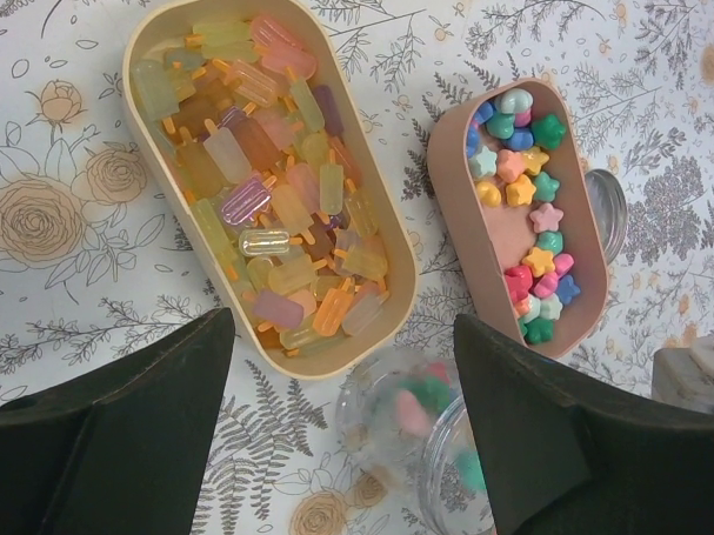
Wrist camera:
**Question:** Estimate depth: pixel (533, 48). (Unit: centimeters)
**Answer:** Approx. 35.4 cm

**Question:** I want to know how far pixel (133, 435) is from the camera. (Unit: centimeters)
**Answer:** Approx. 8.1 cm

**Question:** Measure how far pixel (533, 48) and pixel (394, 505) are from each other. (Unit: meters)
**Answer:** Approx. 0.353 m

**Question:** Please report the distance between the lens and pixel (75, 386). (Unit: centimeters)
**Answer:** Approx. 8.4 cm

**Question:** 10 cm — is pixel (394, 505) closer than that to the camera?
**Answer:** No

